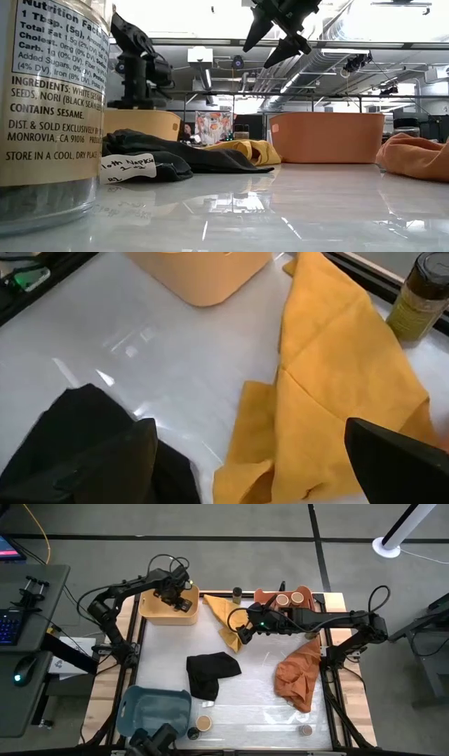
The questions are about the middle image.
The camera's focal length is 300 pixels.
Horizontally, the yellow cloth at pixel (x=340, y=388) is offset from the gripper to the right.
The straight-line distance between the gripper tips and the dark-lidded jar at pixel (x=431, y=291) is twenty-five centimetres.
The camera sees the yellow cloth at pixel (x=340, y=388) at a depth of twenty-nine centimetres.
